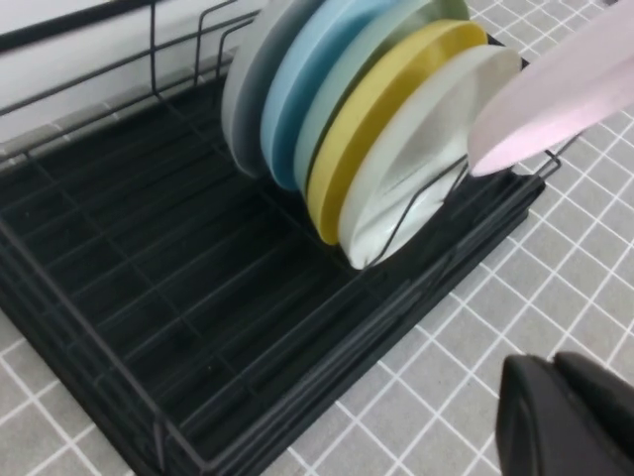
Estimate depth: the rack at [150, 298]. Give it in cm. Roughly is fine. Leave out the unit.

42

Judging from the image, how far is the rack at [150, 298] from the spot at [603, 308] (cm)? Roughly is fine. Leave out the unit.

38

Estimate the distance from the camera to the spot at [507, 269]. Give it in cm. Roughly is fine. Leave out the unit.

52

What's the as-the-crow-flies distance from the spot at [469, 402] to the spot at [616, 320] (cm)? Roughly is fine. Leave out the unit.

17

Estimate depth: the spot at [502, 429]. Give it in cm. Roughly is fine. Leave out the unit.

11

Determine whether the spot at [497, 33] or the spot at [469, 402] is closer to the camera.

spot at [469, 402]

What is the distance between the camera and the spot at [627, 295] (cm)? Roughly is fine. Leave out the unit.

53

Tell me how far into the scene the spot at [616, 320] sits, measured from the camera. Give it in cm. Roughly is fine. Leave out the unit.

51

